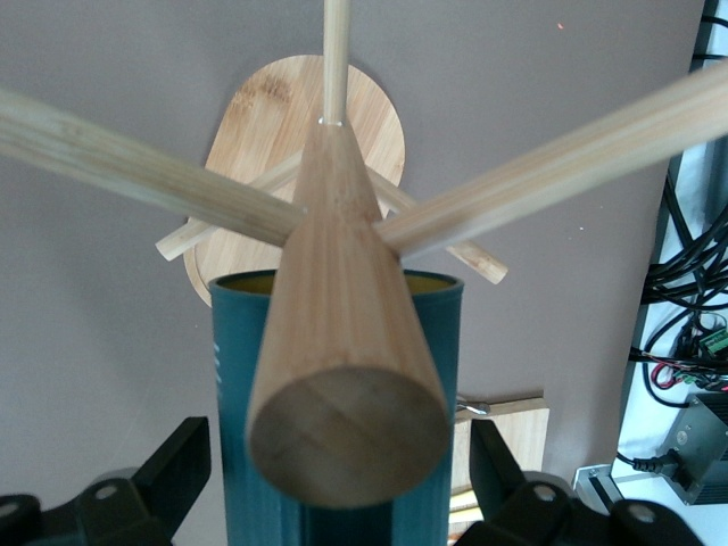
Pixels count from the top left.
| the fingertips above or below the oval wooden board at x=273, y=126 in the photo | below |
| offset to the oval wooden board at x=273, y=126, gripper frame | 5.4 cm left; 15.2 cm up; 14.7 cm forward |
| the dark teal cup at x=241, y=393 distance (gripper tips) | 6.6 cm |
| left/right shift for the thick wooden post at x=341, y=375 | 0.8 cm right |
